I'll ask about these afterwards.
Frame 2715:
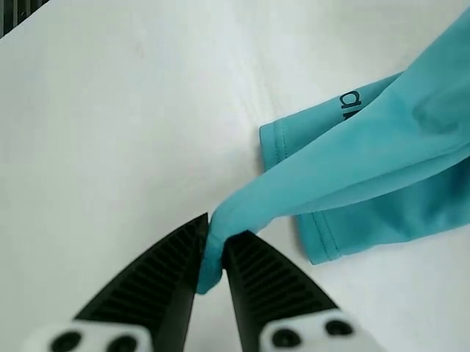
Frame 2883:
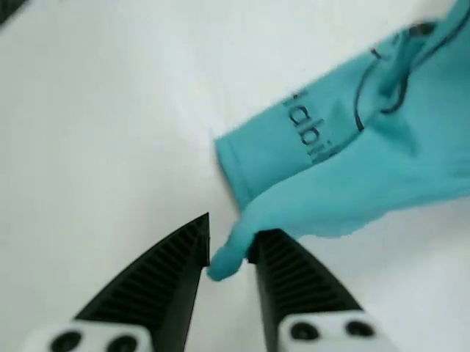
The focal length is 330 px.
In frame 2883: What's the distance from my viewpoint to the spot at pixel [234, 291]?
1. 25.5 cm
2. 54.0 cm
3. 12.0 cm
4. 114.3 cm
1

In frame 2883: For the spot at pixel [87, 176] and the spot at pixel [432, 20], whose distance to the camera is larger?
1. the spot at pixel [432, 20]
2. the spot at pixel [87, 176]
2

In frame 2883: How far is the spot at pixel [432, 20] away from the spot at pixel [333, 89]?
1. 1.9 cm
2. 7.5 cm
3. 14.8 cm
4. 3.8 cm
2

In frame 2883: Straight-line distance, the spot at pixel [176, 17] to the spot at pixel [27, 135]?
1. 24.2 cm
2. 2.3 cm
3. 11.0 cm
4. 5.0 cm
1

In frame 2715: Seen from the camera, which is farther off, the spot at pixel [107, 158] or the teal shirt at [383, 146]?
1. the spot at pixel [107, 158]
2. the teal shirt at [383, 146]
1

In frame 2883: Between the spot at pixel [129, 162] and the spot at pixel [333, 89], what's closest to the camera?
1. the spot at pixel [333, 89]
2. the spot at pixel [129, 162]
1

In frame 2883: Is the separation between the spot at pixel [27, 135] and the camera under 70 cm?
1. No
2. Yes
2

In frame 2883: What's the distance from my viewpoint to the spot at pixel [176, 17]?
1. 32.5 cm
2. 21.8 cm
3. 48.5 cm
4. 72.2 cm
1

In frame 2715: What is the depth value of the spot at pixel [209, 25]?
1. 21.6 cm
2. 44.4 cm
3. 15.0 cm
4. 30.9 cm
4

